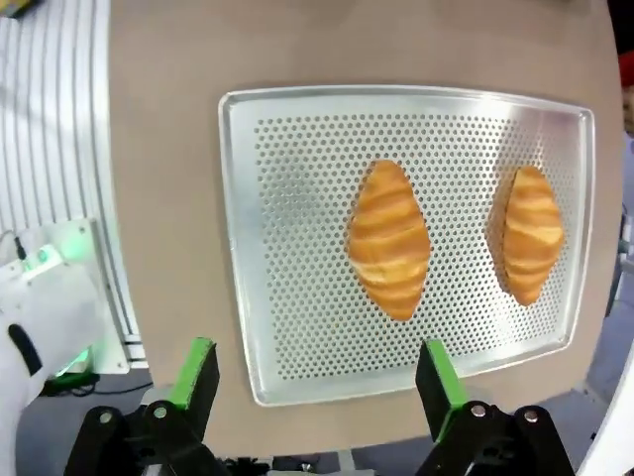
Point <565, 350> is 0.0cm above the table.
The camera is 31.7cm above the table.
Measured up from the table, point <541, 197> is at 3.9cm.
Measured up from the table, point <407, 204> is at 3.8cm.
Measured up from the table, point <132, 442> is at 25.1cm.
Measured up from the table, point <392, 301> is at 3.6cm.
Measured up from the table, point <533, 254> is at 4.5cm.
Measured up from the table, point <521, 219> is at 3.4cm.
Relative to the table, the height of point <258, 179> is 0.0cm.
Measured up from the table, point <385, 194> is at 3.2cm.
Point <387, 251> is 4.7cm above the table.
